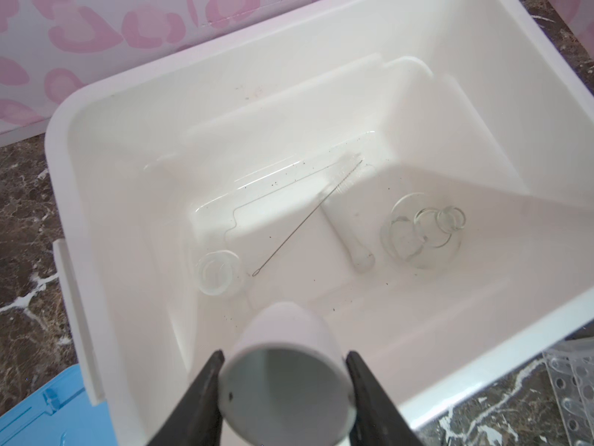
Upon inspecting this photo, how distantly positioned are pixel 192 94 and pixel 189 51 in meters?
0.026

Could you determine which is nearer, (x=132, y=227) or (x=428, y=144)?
(x=132, y=227)

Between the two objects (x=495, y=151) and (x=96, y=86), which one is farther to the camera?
(x=495, y=151)

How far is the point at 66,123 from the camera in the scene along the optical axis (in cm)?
14.2

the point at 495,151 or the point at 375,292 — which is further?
the point at 375,292

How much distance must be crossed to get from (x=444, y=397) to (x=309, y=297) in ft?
0.589

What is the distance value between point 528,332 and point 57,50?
49.4cm

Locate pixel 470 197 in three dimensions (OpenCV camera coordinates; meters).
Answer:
(0.173, -0.023, 0.260)

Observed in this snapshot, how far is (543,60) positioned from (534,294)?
0.482ft

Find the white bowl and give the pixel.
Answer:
[284, 389]

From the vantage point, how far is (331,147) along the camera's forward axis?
33.7 centimetres

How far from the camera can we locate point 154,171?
0.215m

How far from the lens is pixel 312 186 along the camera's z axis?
0.324m

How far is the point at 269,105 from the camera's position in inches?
8.75

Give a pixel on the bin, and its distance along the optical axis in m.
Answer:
(110,212), 0.155 m

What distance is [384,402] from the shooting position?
0.069 meters

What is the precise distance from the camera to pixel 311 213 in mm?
317

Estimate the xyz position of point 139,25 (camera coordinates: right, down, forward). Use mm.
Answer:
(-195, -227, 296)

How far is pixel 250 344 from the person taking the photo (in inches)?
2.99
